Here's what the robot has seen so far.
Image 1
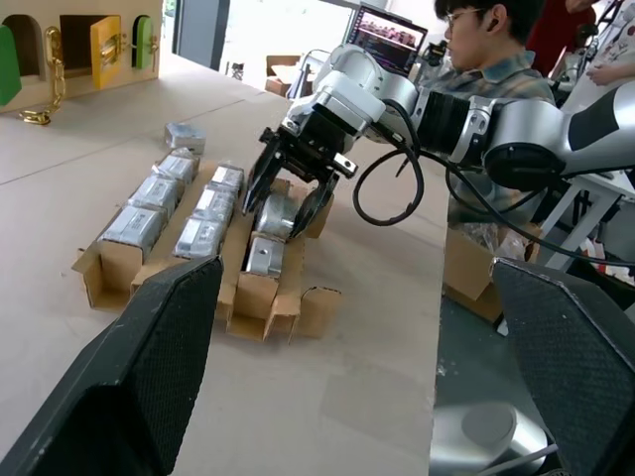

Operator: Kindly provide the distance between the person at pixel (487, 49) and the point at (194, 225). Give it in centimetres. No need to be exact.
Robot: About 93 cm.
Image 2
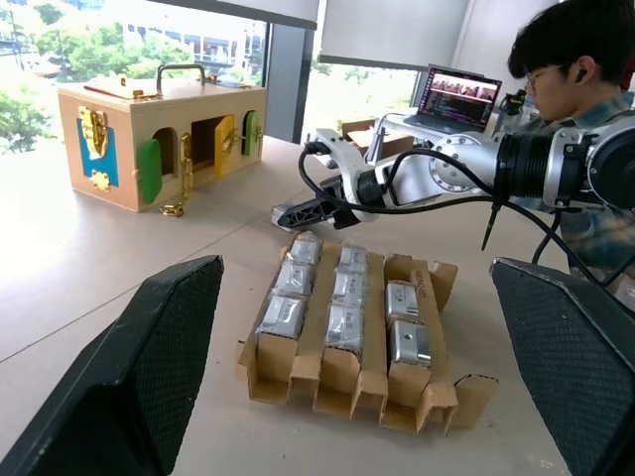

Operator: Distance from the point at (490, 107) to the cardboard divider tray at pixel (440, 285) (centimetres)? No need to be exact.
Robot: 134 cm or so.
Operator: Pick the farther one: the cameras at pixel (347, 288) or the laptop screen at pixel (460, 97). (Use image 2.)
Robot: The laptop screen sits farther back.
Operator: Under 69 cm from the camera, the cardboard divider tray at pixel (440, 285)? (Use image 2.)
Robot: Yes.
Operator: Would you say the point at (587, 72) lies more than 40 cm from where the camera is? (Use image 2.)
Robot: Yes.
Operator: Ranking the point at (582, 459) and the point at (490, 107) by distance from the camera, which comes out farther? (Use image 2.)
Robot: The point at (490, 107) is farther.
